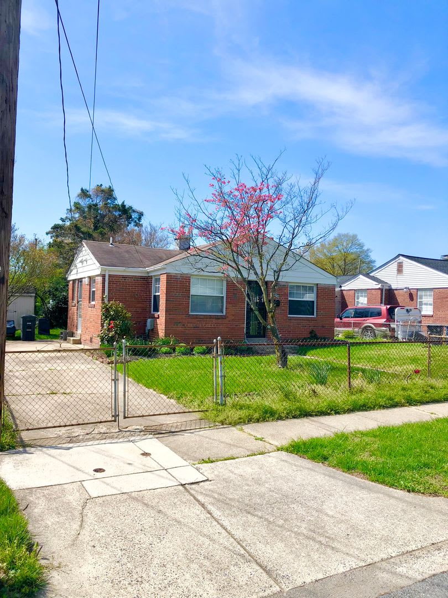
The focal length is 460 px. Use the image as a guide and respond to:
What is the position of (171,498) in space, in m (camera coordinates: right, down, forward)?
(-0.49, 1.87, 4.35)

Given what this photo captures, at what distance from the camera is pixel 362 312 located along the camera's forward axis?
23375 mm

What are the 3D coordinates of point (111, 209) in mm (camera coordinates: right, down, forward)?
(-9602, -7620, 39438)

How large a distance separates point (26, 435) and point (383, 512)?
14.8 feet

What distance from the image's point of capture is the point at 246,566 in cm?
327

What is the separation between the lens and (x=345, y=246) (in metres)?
53.4

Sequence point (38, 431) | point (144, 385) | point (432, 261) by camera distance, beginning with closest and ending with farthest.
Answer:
point (38, 431) → point (144, 385) → point (432, 261)

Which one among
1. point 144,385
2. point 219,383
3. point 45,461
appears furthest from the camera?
point 144,385

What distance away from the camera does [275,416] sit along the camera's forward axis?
23.8 ft

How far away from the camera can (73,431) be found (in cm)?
646

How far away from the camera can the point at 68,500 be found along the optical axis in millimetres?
4223

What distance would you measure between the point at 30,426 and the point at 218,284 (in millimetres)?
10848

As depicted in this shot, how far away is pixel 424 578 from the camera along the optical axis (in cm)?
322

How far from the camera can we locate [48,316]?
26578 millimetres

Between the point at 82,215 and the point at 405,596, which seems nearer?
the point at 405,596

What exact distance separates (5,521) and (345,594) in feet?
8.34

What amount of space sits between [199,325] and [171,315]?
1.16 m

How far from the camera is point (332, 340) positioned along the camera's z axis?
17500 mm

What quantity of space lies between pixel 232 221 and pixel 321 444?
7257 millimetres

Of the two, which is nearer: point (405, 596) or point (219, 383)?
point (405, 596)

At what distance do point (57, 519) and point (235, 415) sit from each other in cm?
359

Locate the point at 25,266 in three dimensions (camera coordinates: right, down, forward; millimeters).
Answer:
(-10403, -1722, 24188)

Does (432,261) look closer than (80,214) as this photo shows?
Yes
